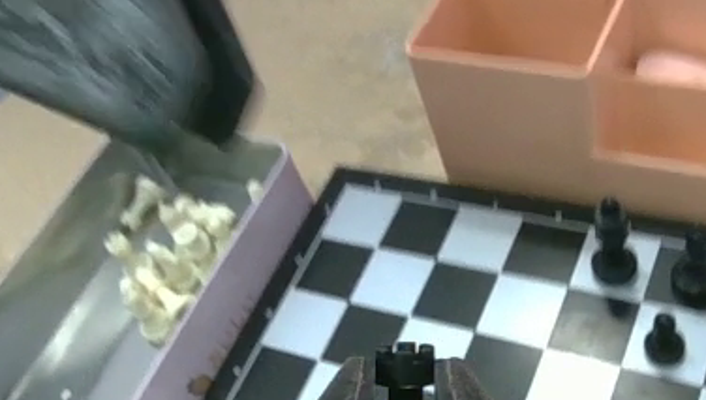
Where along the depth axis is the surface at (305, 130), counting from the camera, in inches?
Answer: The surface at (305, 130) sits about 19.1 in away.
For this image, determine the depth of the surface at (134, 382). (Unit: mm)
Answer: 400 mm, roughly.
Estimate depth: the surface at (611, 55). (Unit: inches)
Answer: Roughly 13.4 in.
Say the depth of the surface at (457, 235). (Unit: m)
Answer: That's 0.380 m.
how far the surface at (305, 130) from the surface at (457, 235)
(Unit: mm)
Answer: 141 mm
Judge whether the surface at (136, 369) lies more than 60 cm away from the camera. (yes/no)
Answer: no
